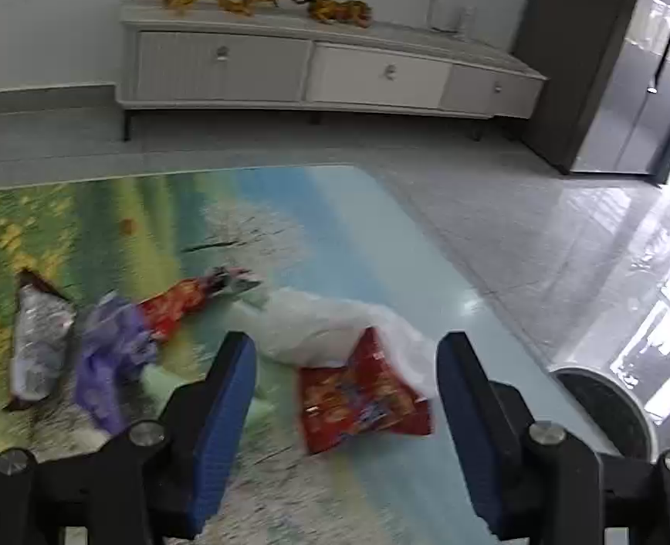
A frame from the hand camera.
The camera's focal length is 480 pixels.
(1) Distance of the spot at pixel (32, 397) from the lens? Tell me briefly.
Solution: It's roughly 0.8 feet from the lens.
(2) Estimate how far the spot at pixel (36, 209) lies from the spot at pixel (605, 126) in the physical scene. Tell me briefly.
Solution: About 7.4 feet.
(3) Give me the depth of the spot at pixel (563, 299). Tell me briefly.
Solution: Estimated at 4.2 feet.
(4) When you look at this picture and think about how far things are from the camera, which would you say is nearer, the spot at pixel (526, 441) or the spot at pixel (605, 126)? Tell me briefly.
Solution: It's the spot at pixel (526, 441).
